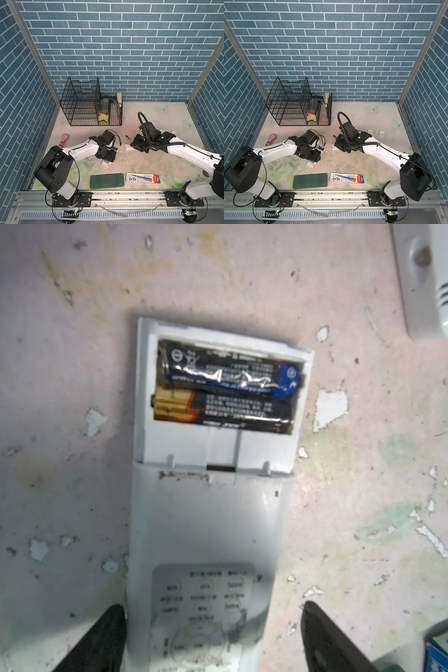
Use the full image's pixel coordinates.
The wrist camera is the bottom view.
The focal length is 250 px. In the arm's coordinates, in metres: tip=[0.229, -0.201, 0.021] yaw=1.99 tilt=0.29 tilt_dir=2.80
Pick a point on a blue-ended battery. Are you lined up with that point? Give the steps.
Blue-ended battery: pixel (231, 373)
Going straight down, the gripper lands at: (208, 614)
Offset right in the image ≈ 0.006 m
Offset up in the image ≈ 0.079 m
Image right, in the arm's axes = (cos(yaw), sin(yaw)) = (cos(1.99), sin(1.99)) = (-0.407, 0.913)
Image up, in the arm's axes = (-sin(yaw), cos(yaw)) = (-0.913, -0.407)
Move = offset right * image right + offset up * image up = 0.006 * (-0.407, 0.913) + 0.079 * (-0.913, -0.407) = (-0.075, -0.027) m
Goal = tip + move = (0.229, -0.201) + (-0.075, -0.027) = (0.154, -0.228) m
Length of the move = sqrt((-0.075)^2 + (-0.027)^2) = 0.080 m
Lined up (within 0.02 m)? 0.080 >= 0.02, so no
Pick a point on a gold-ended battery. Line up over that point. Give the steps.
Gold-ended battery: pixel (223, 409)
Going straight down, the gripper lands at: (208, 614)
Offset right in the image ≈ 0.004 m
Offset up in the image ≈ 0.070 m
Image right, in the arm's axes = (cos(yaw), sin(yaw)) = (cos(1.99), sin(1.99)) = (-0.407, 0.913)
Image up, in the arm's axes = (-sin(yaw), cos(yaw)) = (-0.913, -0.407)
Move = offset right * image right + offset up * image up = 0.004 * (-0.407, 0.913) + 0.070 * (-0.913, -0.407) = (-0.066, -0.025) m
Goal = tip + move = (0.229, -0.201) + (-0.066, -0.025) = (0.163, -0.226) m
Length of the move = sqrt((-0.066)^2 + (-0.025)^2) = 0.071 m
Lined up before the move (within 0.02 m)? 0.071 >= 0.02, so no
